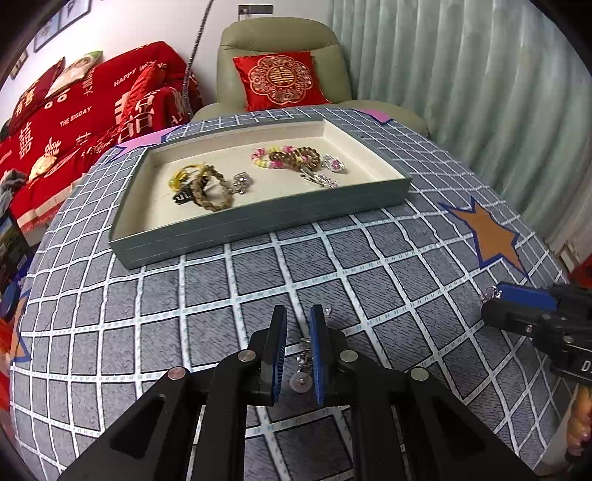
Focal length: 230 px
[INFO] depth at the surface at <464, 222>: 8.7 inches
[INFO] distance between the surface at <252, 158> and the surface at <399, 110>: 35.4 inches
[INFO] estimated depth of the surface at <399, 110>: 31.5 inches
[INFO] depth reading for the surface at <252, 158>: 10.5 inches
